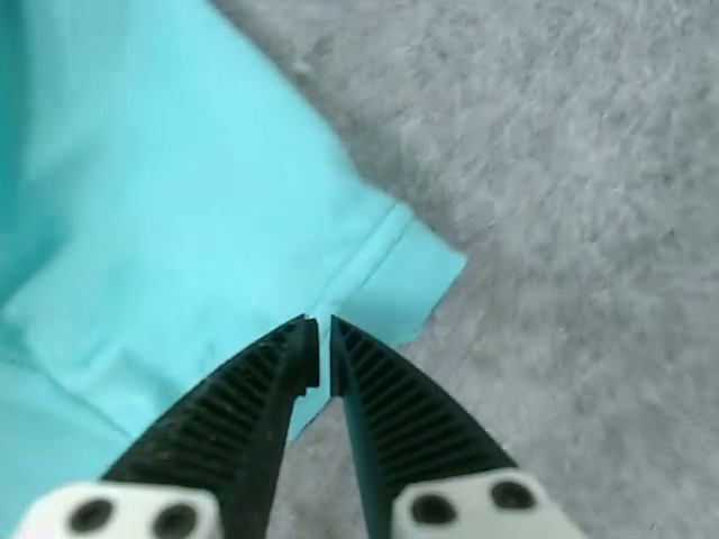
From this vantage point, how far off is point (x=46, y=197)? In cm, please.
16.6 cm
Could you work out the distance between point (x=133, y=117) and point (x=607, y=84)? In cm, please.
14.2 cm
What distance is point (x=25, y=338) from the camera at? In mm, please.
184 mm
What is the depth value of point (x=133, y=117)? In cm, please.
15.7 cm
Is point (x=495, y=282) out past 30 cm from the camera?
no
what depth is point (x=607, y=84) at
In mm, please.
151 mm
